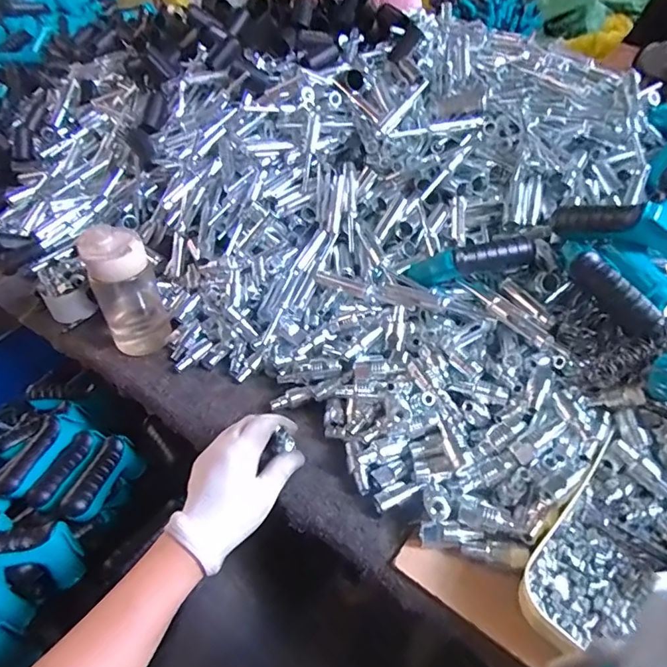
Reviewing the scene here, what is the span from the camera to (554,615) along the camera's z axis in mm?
335

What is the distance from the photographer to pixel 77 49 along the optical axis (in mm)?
1185

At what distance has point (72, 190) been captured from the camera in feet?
2.793

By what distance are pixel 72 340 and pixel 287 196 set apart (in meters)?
0.373

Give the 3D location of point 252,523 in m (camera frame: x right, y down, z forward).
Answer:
(-0.071, 0.166, 0.420)

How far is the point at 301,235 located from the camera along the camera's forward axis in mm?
674

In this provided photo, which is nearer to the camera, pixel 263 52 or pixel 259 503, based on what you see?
pixel 259 503

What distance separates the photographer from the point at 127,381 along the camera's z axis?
0.608 metres

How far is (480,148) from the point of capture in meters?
0.649

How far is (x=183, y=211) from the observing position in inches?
28.53

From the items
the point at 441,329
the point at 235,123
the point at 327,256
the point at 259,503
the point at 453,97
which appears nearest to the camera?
the point at 259,503

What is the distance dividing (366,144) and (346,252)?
14.9 cm

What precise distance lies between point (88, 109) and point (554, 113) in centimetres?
87.2

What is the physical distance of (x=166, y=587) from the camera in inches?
15.62

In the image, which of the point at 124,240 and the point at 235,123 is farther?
the point at 235,123

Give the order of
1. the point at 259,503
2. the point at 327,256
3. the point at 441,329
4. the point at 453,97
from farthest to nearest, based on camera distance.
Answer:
the point at 453,97 > the point at 327,256 > the point at 441,329 > the point at 259,503

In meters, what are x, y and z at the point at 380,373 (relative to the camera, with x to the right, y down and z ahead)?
(0.048, 0.041, 0.489)

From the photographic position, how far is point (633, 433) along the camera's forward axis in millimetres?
418

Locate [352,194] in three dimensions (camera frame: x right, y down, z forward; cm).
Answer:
(2.5, -19.2, 66.1)

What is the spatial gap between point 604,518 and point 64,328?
0.698 meters

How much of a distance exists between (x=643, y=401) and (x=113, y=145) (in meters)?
0.895

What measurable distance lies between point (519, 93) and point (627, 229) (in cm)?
29.3
